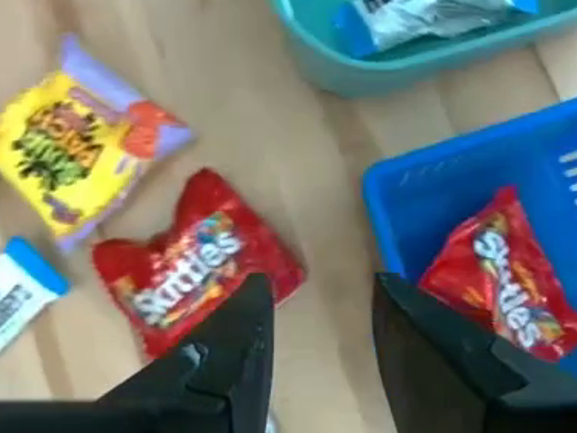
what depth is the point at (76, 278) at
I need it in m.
0.233 m
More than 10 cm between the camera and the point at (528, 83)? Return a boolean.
true
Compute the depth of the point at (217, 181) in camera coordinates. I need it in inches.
9.0 in
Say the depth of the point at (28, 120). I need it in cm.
22.7 cm
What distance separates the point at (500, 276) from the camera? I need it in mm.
218 mm
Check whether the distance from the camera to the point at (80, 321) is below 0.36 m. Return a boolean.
true
